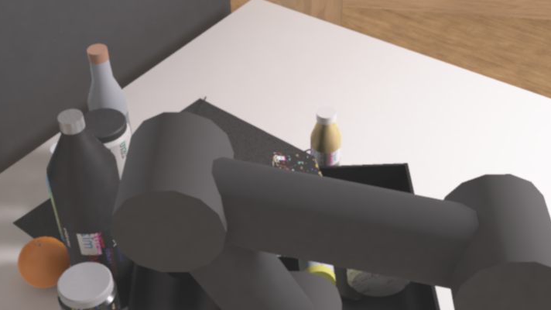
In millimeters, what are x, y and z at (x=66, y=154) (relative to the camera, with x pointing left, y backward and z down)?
(253, -1038, 0)

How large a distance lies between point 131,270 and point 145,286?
5.6 cm

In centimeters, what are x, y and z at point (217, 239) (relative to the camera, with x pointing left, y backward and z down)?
(5.1, -73.9, 7.3)

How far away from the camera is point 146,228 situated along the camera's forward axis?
732 mm

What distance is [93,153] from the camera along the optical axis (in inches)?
41.22

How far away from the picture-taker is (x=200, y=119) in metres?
0.786

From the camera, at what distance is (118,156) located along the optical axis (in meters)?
1.289

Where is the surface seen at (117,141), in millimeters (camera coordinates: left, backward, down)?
(236, -1276, -20)

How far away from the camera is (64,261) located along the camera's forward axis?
3.971ft

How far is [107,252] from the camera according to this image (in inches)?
44.20

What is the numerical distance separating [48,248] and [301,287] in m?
0.459

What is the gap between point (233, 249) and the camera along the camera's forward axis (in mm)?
784

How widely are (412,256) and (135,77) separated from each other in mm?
1132

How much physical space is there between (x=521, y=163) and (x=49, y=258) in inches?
30.27

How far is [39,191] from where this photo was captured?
1.395 metres

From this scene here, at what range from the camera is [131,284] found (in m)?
1.133
